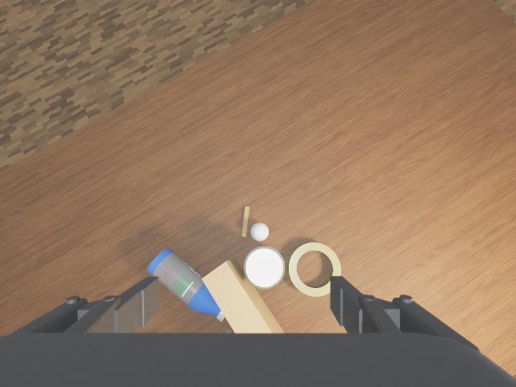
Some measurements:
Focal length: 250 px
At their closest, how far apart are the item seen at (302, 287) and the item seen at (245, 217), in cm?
10.6
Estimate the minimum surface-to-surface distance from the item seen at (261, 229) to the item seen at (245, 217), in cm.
1.3
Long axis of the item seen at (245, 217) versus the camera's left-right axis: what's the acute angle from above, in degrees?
84
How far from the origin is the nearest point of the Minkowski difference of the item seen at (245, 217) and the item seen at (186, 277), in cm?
11.4
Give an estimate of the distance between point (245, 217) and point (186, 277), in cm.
17.5
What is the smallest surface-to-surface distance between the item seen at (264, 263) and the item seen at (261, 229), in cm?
1.1
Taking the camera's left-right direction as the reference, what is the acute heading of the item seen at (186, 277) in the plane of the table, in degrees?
36
